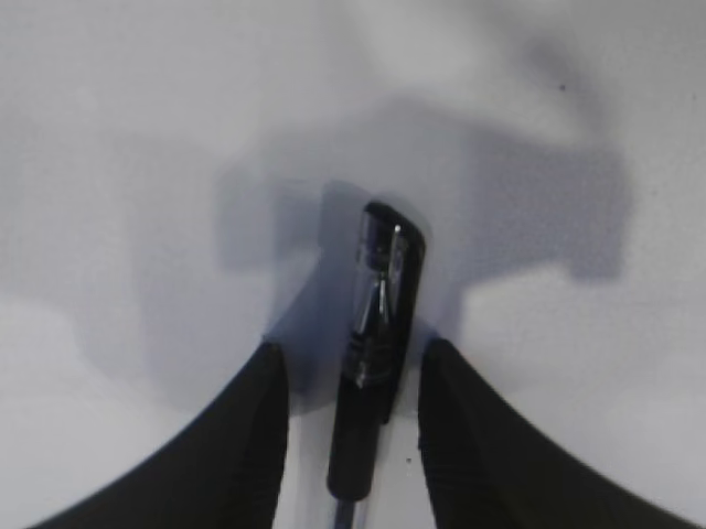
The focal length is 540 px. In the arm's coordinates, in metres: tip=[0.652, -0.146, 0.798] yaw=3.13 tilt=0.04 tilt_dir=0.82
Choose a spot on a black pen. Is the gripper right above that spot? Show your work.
Black pen: at (381, 299)
Where the gripper would land: (350, 358)
Offset right in the image ≈ 0.006 m
Offset up in the image ≈ 0.019 m
Image right, in the arm's axes = (cos(yaw), sin(yaw)) = (cos(3.13), sin(3.13)) = (-1.000, 0.012)
Image up, in the arm's axes = (-sin(yaw), cos(yaw)) = (-0.012, -1.000)
Move = offset right × image right + offset up × image up = 0.006 × (-1.000, 0.012) + 0.019 × (-0.012, -1.000) = (-0.006, -0.019) m
Target = tip + move = (0.652, -0.146) + (-0.006, -0.019) = (0.646, -0.165) m
Length of the move = √((-0.006)² + (-0.019)²) = 0.01992 m
Lined up (within 0.02 m)? 0.01992 < 0.02, so yes
